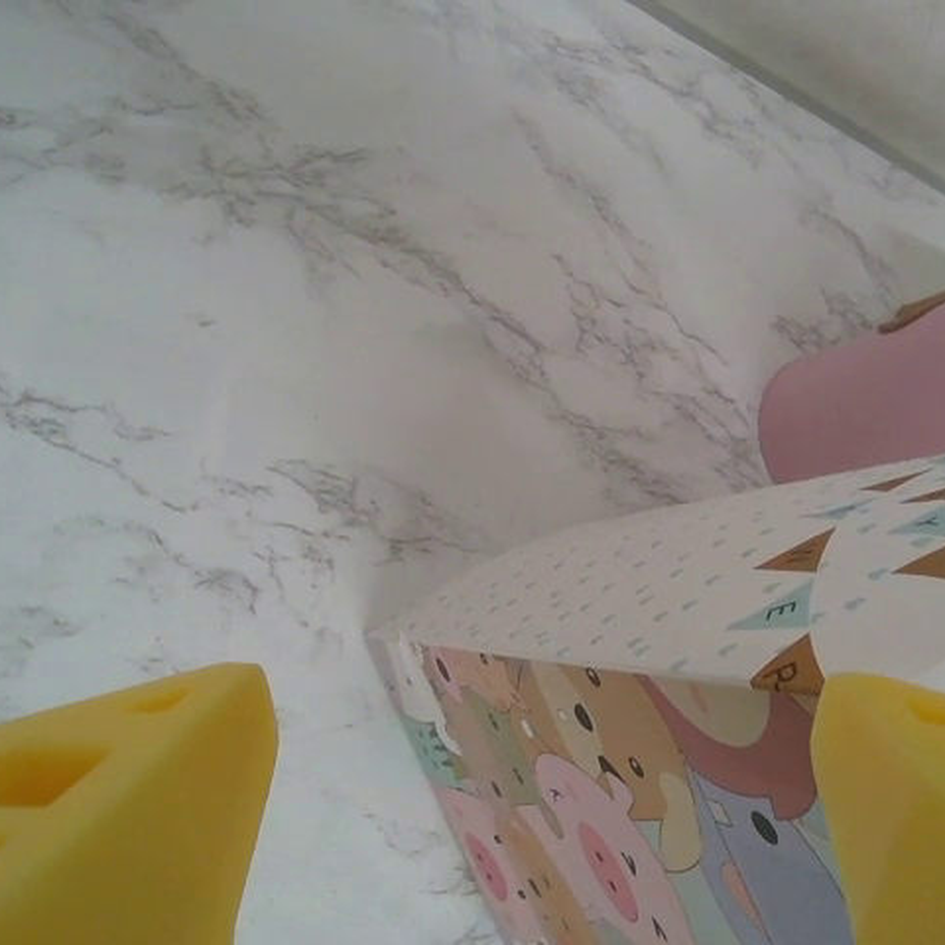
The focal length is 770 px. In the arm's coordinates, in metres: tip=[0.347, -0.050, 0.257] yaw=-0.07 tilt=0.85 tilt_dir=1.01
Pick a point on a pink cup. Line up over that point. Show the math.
Pink cup: at (928, 388)
Going straight down, the gripper lands at: (256, 658)
Error right in the picture ≈ 0.273 m
Error up in the picture ≈ 0.126 m
Picture right, in the arm's axes = (cos(yaw), sin(yaw)) = (cos(-0.07), sin(-0.07)) = (0.998, -0.070)
Picture up, in the arm's axes = (-sin(yaw), cos(yaw)) = (0.070, 0.998)
Move = error right * picture right + error up * picture up = 0.273 * (0.998, -0.070) + 0.126 * (0.070, 0.998) = (0.281, 0.107) m
Goal = tip + move = (0.347, -0.050) + (0.281, 0.107) = (0.628, 0.057) m
Length of the move = sqrt(0.281^2 + 0.107^2) = 0.301 m
Already lined up (within 0.02 m)? 0.301 >= 0.02, so no
